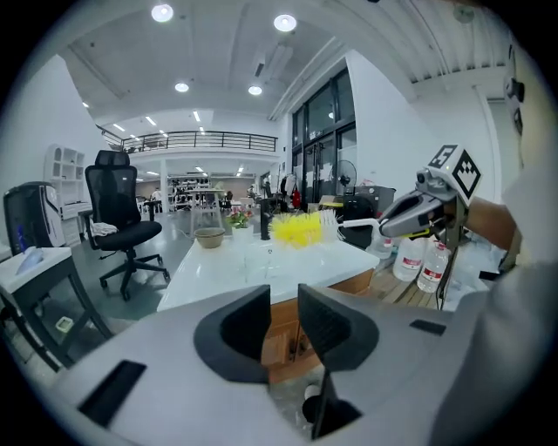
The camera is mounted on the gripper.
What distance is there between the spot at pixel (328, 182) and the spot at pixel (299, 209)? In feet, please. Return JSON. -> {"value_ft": 5.0}
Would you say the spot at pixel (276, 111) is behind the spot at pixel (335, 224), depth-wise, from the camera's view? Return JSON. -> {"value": true}
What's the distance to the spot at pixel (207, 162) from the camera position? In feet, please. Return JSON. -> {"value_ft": 15.8}
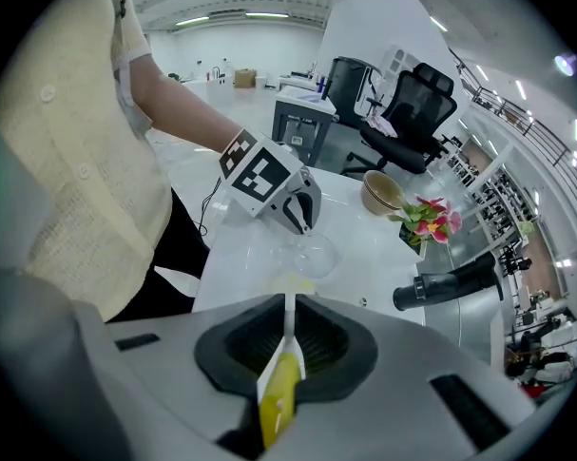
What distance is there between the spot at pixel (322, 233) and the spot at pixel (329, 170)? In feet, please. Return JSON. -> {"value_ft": 3.8}
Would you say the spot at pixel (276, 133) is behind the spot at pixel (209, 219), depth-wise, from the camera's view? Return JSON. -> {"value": false}
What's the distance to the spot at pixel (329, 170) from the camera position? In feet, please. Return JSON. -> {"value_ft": 4.1}
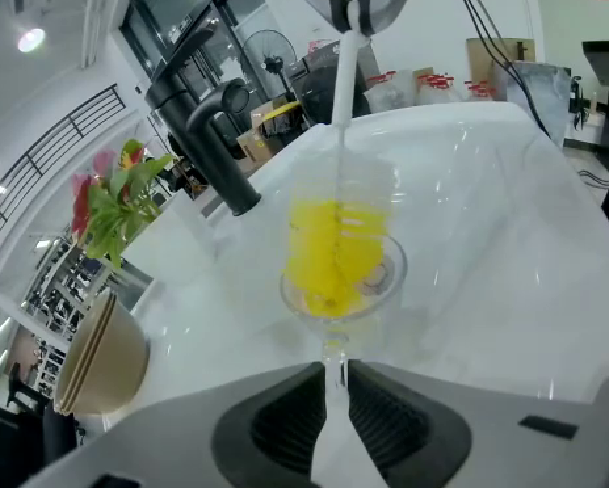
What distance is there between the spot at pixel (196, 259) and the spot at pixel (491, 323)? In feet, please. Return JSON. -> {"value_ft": 0.7}
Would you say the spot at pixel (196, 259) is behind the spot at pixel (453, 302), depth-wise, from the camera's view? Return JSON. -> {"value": true}
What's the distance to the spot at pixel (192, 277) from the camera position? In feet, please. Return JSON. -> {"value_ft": 0.6}
